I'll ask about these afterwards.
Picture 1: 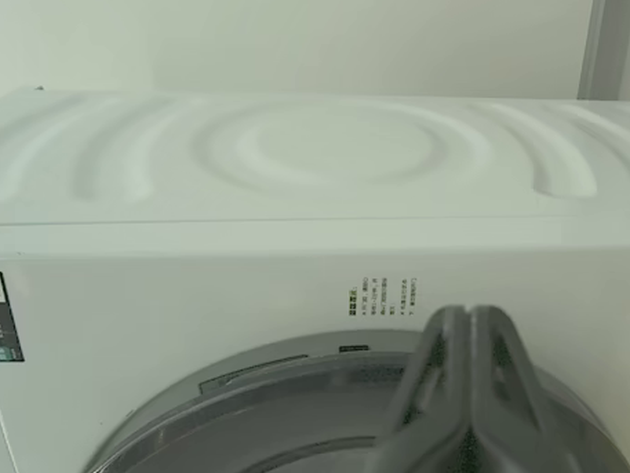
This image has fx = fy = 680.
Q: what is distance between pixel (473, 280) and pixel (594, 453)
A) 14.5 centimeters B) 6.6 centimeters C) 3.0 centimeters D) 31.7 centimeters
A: A
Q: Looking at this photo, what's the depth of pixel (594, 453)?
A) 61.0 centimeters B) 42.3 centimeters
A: B
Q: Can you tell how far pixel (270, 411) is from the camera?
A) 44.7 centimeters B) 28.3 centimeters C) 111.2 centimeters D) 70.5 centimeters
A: A
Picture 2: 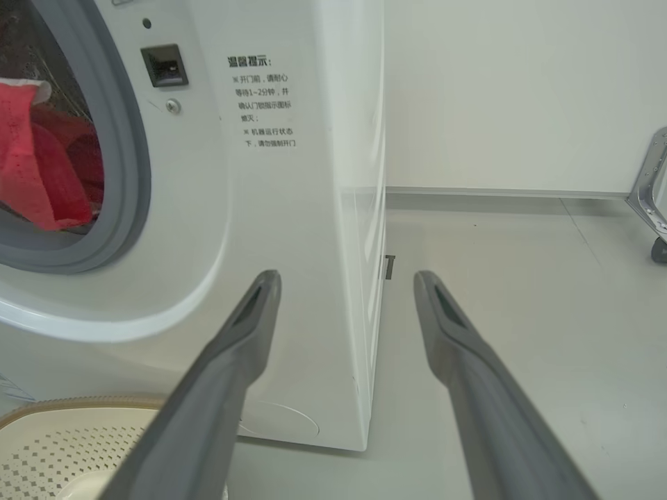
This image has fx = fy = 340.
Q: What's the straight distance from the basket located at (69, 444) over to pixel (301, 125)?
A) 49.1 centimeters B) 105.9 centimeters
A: A
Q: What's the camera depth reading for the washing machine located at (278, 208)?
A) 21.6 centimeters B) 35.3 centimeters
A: A
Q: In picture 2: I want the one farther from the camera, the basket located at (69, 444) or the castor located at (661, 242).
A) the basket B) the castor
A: B
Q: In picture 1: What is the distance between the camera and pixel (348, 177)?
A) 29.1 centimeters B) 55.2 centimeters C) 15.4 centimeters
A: B
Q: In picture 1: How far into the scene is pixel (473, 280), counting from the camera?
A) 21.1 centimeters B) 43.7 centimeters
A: B
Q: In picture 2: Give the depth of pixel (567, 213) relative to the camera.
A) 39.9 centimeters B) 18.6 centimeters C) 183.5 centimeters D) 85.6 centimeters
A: D
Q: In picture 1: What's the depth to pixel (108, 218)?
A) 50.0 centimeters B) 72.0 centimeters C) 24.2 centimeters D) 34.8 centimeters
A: A
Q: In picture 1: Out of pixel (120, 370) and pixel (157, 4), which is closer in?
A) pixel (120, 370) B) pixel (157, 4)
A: A
